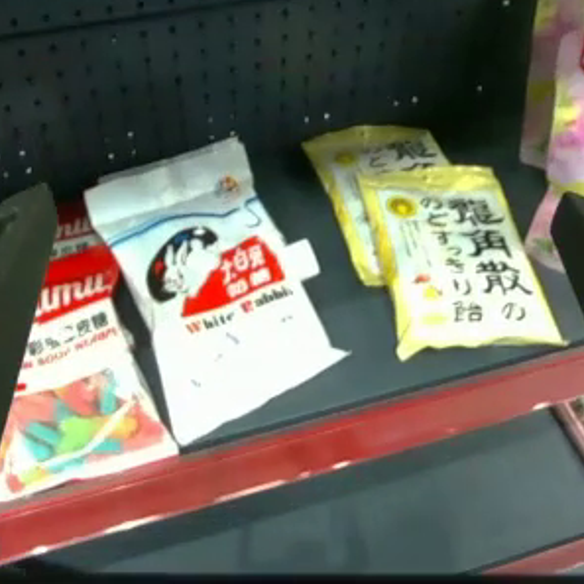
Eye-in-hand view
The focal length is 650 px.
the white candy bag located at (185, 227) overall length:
21.3 cm
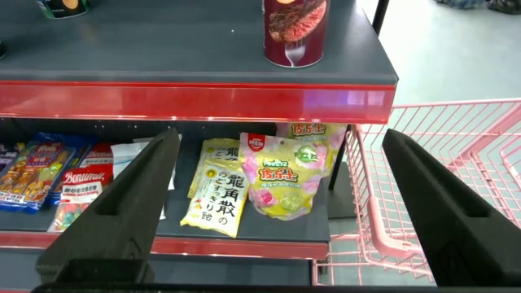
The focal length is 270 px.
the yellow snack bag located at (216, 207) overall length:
17.8 cm
